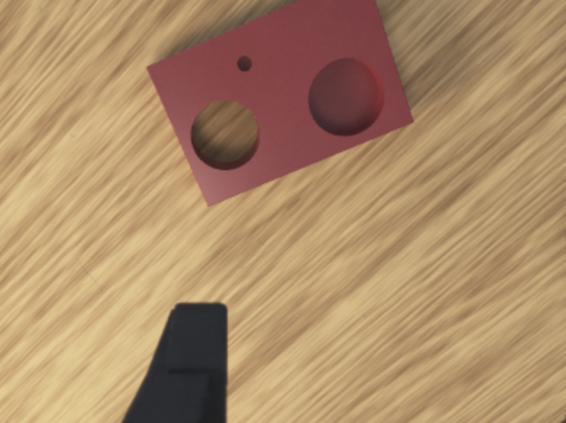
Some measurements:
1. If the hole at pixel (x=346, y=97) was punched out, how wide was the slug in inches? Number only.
2
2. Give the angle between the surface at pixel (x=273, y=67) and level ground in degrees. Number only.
0
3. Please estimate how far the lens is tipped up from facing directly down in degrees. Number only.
17
